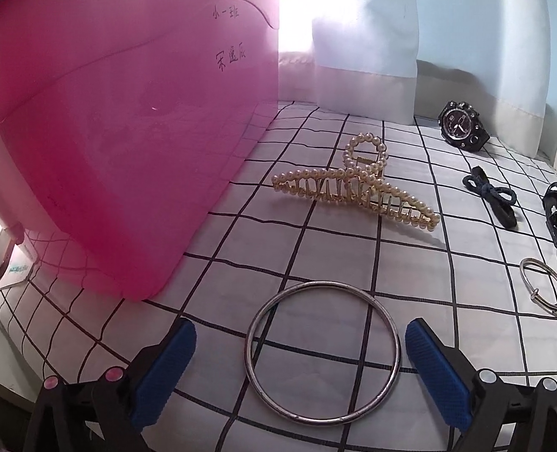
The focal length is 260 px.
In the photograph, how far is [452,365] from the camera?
62 millimetres

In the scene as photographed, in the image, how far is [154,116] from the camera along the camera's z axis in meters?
0.102

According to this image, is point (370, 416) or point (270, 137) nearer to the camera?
point (370, 416)

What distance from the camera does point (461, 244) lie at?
0.140 m

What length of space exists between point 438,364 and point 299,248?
0.101 m

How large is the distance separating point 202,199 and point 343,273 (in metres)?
0.101

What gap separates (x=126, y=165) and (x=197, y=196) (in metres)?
0.068

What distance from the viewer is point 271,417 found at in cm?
8.5

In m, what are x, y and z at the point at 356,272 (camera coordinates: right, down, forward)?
(0.042, 0.025, 0.135)

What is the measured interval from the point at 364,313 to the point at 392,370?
1.28 inches

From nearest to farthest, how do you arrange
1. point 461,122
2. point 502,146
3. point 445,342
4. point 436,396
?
point 436,396, point 445,342, point 461,122, point 502,146

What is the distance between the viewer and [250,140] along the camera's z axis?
0.235 m

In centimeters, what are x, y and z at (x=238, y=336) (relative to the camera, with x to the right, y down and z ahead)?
(-2.0, 5.2, 11.5)

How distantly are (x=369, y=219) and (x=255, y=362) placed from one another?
0.377 ft

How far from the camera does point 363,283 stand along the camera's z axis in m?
0.129

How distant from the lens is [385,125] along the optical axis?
28.7 cm

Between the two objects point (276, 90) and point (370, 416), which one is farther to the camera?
point (276, 90)

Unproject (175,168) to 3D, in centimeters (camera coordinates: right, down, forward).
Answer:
(-5.5, -3.2, 13.0)

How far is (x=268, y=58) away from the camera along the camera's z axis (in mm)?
227

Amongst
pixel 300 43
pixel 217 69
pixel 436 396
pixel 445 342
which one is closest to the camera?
pixel 436 396

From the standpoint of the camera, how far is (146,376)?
64 mm

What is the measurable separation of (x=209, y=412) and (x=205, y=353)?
0.029 meters

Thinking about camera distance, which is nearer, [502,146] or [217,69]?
[217,69]
